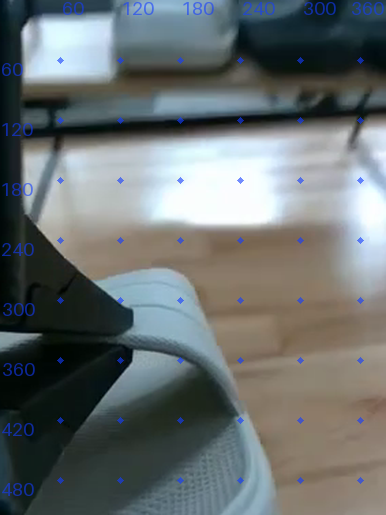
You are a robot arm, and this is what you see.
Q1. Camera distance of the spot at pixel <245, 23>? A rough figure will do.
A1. 0.39 m

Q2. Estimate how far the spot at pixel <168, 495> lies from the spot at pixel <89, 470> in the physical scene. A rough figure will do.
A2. 0.03 m

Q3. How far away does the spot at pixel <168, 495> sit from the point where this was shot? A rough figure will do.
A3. 0.11 m

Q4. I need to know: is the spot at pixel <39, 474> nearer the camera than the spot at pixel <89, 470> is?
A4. Yes

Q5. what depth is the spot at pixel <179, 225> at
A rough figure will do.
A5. 0.46 m

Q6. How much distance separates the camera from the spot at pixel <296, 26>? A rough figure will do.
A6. 0.39 m

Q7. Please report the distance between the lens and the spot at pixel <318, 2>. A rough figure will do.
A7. 0.41 m

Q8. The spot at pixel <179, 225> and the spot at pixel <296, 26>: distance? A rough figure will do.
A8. 0.20 m

